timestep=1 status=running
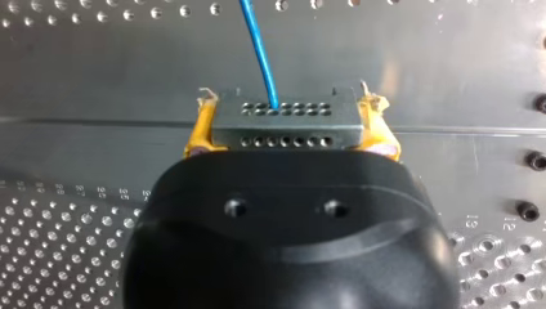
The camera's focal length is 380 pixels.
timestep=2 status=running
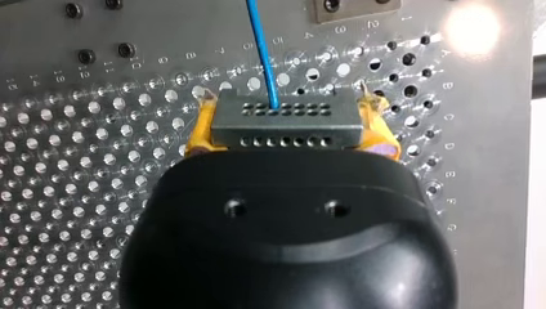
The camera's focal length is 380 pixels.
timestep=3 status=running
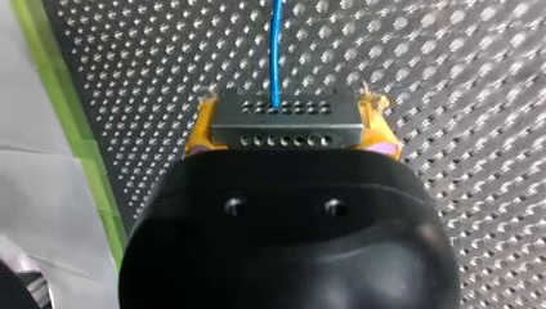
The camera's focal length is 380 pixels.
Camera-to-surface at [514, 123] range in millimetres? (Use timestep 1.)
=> 205
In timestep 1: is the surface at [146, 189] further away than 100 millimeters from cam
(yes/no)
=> yes
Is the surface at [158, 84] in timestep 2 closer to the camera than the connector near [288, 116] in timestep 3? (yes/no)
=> no
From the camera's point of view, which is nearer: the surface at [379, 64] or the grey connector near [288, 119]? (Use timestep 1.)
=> grey connector near [288, 119]
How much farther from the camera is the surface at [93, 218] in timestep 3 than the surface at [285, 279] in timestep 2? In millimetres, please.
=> 500
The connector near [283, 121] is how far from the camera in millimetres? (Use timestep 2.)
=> 121
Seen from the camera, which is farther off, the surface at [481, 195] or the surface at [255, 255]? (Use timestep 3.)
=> surface at [481, 195]
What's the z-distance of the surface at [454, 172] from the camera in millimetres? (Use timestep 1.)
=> 222
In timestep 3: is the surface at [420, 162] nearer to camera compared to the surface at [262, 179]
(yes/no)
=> no
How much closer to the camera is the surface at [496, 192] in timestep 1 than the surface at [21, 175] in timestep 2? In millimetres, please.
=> 91
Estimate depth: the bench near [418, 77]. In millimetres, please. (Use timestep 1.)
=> 211
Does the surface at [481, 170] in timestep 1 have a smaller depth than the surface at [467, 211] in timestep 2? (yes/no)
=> yes
